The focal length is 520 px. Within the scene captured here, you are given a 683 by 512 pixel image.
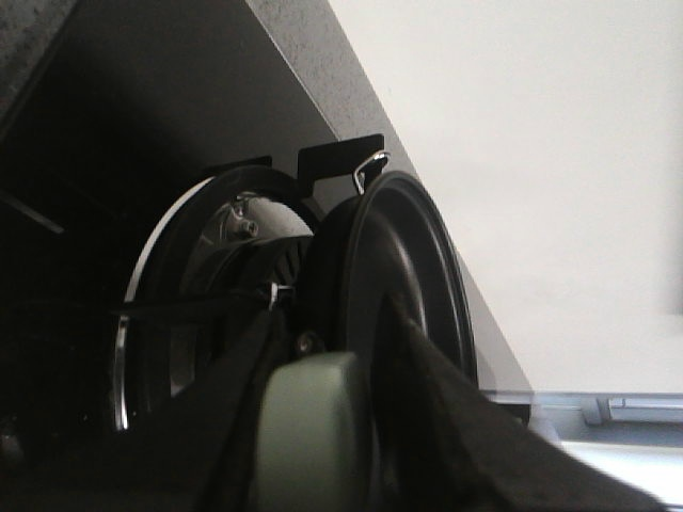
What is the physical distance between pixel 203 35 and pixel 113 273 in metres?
0.13

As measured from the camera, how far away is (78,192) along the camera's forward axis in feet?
0.59

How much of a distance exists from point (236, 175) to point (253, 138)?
0.157 feet

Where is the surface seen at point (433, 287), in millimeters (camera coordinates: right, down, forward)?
(51, 31, 290)

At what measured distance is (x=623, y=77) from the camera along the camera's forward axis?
0.41 meters

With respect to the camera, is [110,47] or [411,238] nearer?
[110,47]

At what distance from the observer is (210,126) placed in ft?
0.82

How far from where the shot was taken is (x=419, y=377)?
0.301 ft

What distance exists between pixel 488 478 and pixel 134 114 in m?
0.19

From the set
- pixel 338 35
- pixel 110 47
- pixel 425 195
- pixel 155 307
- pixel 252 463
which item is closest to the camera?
pixel 252 463

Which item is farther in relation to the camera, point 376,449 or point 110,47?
point 110,47

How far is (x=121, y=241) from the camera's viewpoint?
0.637 ft

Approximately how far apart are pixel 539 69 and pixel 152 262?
0.34m

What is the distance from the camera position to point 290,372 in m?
0.10

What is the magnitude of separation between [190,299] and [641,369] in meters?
1.00

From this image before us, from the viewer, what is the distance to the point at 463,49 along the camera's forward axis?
1.344ft

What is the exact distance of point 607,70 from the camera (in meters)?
0.41

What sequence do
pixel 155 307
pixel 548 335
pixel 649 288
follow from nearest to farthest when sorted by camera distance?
pixel 155 307
pixel 649 288
pixel 548 335

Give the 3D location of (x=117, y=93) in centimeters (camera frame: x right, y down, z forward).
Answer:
(-8.6, -5.3, 20.3)

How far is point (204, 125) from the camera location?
0.25m

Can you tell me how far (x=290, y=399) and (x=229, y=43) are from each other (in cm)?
22.7

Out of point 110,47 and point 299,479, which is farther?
point 110,47

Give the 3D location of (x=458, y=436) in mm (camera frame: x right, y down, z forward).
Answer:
(16, 28, 72)
